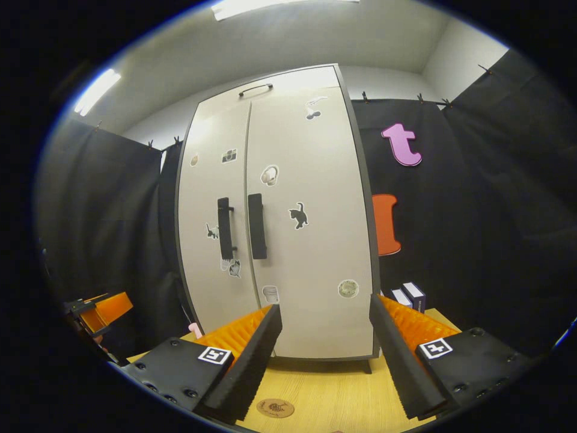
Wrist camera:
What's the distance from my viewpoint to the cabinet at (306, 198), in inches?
about 16.1 inches
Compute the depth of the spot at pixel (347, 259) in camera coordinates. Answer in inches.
about 14.7 inches
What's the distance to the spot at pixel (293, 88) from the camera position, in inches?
about 18.2 inches
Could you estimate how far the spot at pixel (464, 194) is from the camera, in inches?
about 26.0 inches
